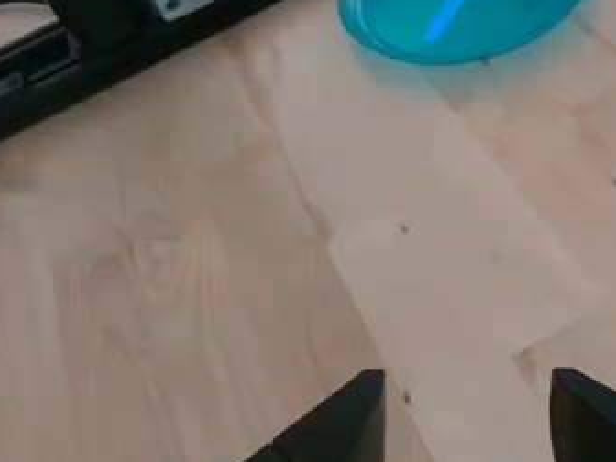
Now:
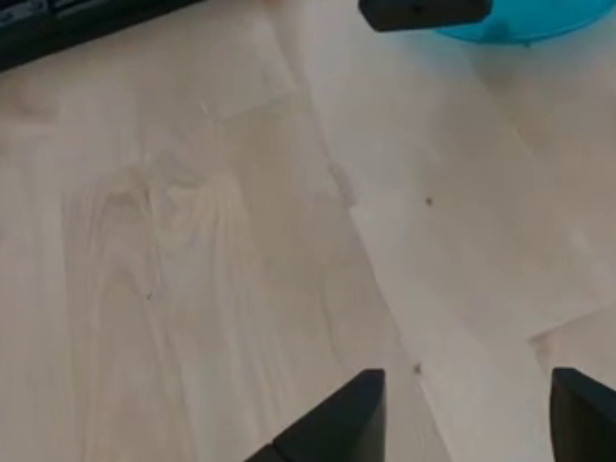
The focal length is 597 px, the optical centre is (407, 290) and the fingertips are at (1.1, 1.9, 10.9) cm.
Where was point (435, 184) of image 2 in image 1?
[409, 211]
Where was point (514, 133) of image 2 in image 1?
[481, 153]
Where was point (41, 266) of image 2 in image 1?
[36, 335]
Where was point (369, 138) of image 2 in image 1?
[341, 172]
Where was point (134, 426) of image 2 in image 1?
out of view
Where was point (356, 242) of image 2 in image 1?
[336, 277]
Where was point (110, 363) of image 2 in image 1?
[109, 424]
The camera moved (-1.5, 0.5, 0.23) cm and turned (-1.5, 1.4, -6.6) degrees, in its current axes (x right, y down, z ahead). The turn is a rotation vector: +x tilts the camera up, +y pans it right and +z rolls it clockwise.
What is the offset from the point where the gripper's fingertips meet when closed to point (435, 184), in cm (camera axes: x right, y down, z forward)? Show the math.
Match in image 1: (409, 211)
Lens distortion: small
With the camera's turn undone = (409, 211) rotated by (1.5, -1.4, 6.6) degrees = (404, 195)
Shift in x = 404 - 435 = -31 px
Pixels from centre = 404 - 407 = -3 px
Depth = (focal length × move right - pixels from centre × move ahead) / shift = (597 × (-1.5) - (-3) × 0.23) / (-31) = (-895.5 - (-0.69)) / (-31) = -894.81 / (-31) = 28.9 cm
Right of the camera = (x - centre x) × depth / focal length = (435 - 407) × 28.9 / 597 = 1.4 cm
Down from the camera = (y - centre y) × depth / focal length = (184 - 290) × 28.9 / 597 = -5.1 cm
From the fingertips = (right, down, depth) - fingertips = (1.4, -5.1, 28.9) - (1.1, 1.9, 10.9) = (0.3, -7.0, 18.0) cm
Between the fingers? no
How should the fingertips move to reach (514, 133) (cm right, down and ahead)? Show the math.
Match in image 1: (481, 153)
Lens distortion: small
With the camera's turn undone = (481, 153) rotated by (1.5, -1.4, 6.6) degrees = (483, 146)
Shift in x = 483 - 514 = -31 px
Pixels from centre = 483 - 407 = 76 px
Depth = (focal length × move right - pixels from centre × move ahead) / shift = (597 × (-1.5) - 76 × 0.23) / (-31) = (-895.5 - 17.48) / (-31) = -912.98 / (-31) = 29.5 cm
Right of the camera = (x - centre x) × depth / focal length = (514 - 407) × 29.5 / 597 = 5.3 cm
Down from the camera = (y - centre y) × depth / focal length = (133 - 290) × 29.5 / 597 = -7.8 cm
From the fingertips = (right, down, depth) - fingertips = (5.3, -7.8, 29.5) - (1.1, 1.9, 10.9) = (4.2, -9.7, 18.6) cm
Between the fingers? no
